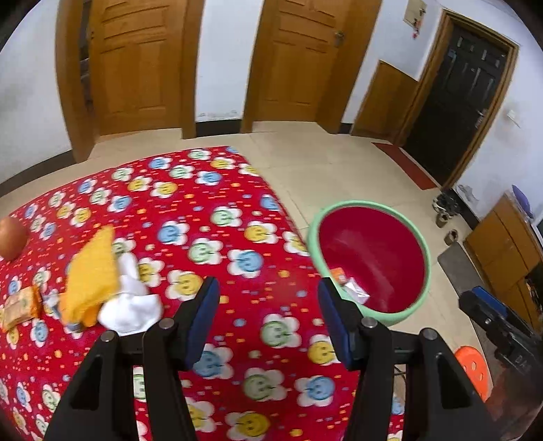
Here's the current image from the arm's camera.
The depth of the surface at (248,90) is 132 centimeters.
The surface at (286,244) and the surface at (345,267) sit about 31 centimeters from each other.
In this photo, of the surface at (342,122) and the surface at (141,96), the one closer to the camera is the surface at (141,96).
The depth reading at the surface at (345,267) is 51 centimeters.
